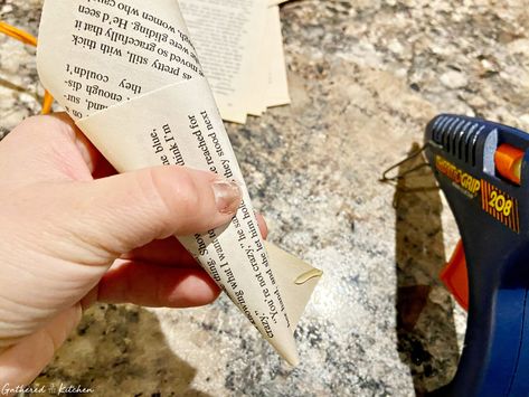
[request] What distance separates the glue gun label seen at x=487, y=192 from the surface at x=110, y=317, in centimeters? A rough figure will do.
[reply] 18 cm
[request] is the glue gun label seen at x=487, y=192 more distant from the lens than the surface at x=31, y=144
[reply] yep
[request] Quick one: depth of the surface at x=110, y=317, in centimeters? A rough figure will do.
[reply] 35 cm
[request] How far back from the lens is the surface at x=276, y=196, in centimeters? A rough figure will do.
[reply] 39 cm
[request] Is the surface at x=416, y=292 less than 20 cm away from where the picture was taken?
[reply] nope
